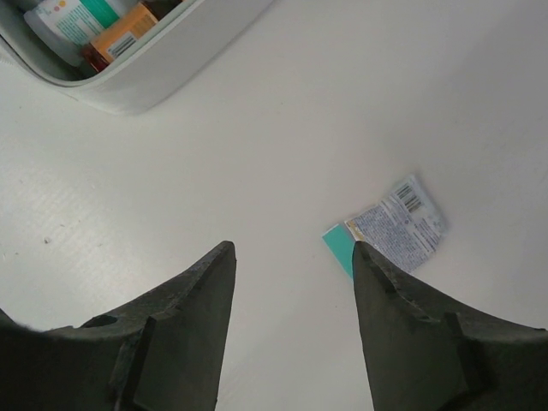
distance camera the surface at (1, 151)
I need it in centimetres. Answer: Roughly 33.1 cm from the viewpoint.
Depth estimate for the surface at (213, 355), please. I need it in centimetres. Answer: Approximately 11.0 cm.
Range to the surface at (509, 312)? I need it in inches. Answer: The surface at (509, 312) sits about 12.7 in away.
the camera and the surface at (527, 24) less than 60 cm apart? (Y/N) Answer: Y
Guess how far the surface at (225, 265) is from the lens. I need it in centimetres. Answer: Close to 12.9 cm.
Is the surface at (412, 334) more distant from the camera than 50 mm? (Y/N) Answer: Y
